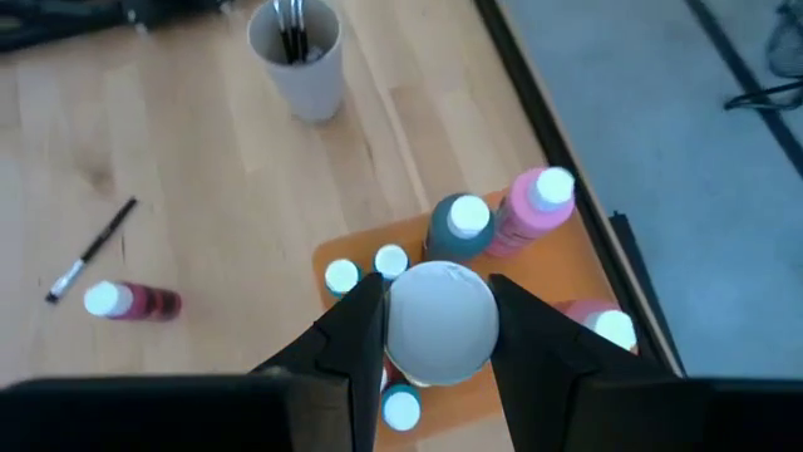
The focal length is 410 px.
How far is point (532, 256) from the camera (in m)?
0.44
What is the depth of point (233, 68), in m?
0.50
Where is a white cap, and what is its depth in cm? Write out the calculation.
Position in the image: (439, 319)
Opposite edges: (441, 261), (441, 386)
Span in pixels = 386 − 261 = 125 px
Real span ≈ 2.8 cm
Depth = focal length × real span / span in pixels = 410 × 2.8 / 125 = 9.2 cm
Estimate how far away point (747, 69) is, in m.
1.52
